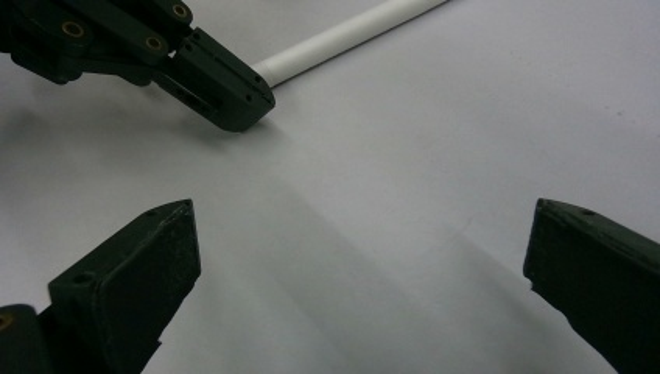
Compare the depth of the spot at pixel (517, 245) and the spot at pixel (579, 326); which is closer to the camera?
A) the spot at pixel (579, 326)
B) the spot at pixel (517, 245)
A
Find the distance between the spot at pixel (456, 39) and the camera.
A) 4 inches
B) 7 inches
B
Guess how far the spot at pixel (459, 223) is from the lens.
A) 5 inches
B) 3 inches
A
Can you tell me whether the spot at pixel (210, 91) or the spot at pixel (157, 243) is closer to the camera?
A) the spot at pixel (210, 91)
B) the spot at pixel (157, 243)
B
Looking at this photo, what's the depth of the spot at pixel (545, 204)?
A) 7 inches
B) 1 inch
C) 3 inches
C
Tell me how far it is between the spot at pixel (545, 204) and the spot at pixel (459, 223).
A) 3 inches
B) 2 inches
B
